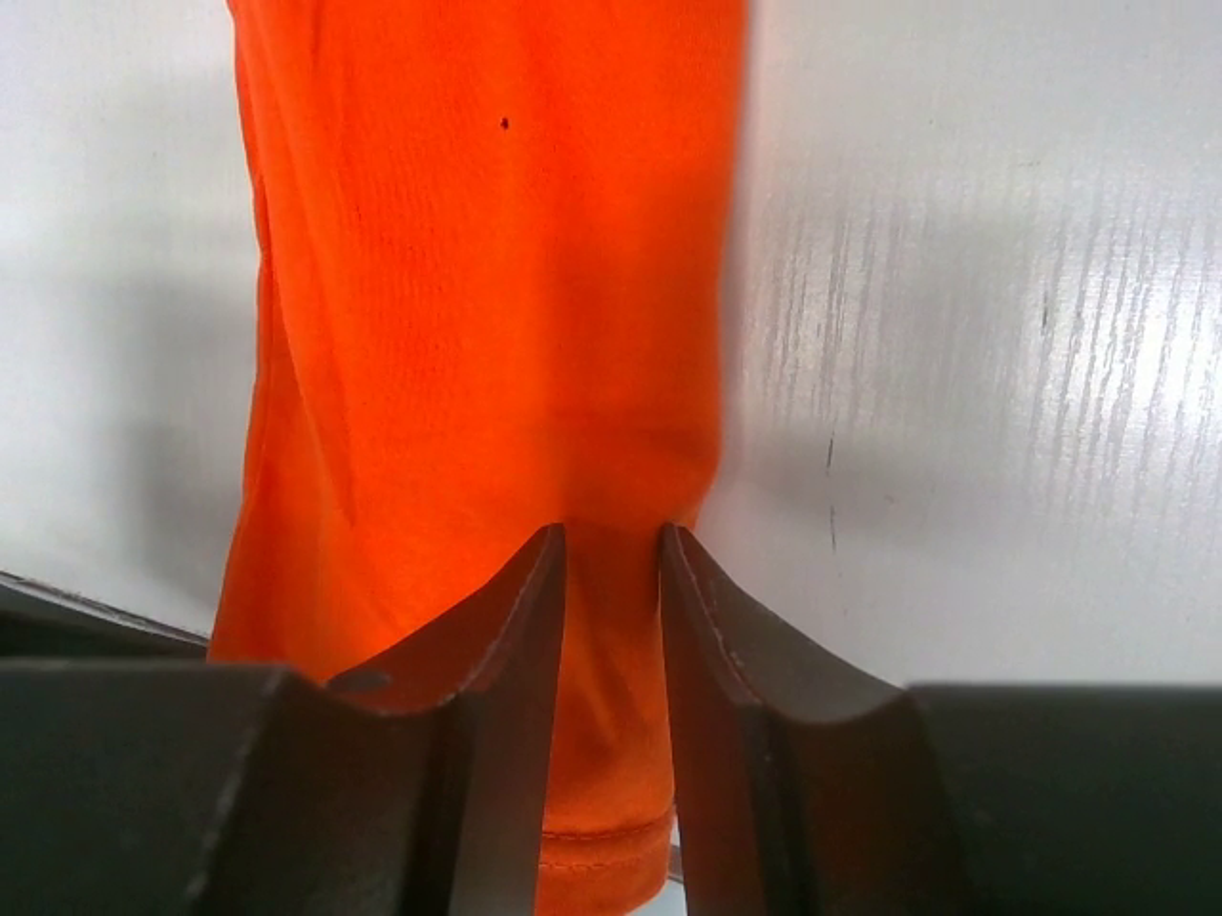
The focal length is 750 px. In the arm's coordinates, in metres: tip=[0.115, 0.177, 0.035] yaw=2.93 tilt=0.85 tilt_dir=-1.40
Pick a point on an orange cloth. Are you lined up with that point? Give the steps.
Orange cloth: at (489, 180)
Where the gripper would land if it went straight down: (634, 537)
Gap right in the picture ~ -0.032 m
Gap up in the picture ~ 0.077 m
Picture right, in the arm's axes = (cos(yaw), sin(yaw)) = (cos(2.93), sin(2.93)) = (-0.978, 0.210)
Picture up, in the arm's axes = (-sin(yaw), cos(yaw)) = (-0.210, -0.978)
Move = gap right * picture right + gap up * picture up = -0.032 * (-0.978, 0.210) + 0.077 * (-0.210, -0.978) = (0.015, -0.082) m
Goal = tip + move = (0.115, 0.177) + (0.015, -0.082) = (0.130, 0.095) m
Length of the move = sqrt(0.015**2 + (-0.082)**2) = 0.083 m
Lined up (within 0.02 m)? 0.083 >= 0.02, so no
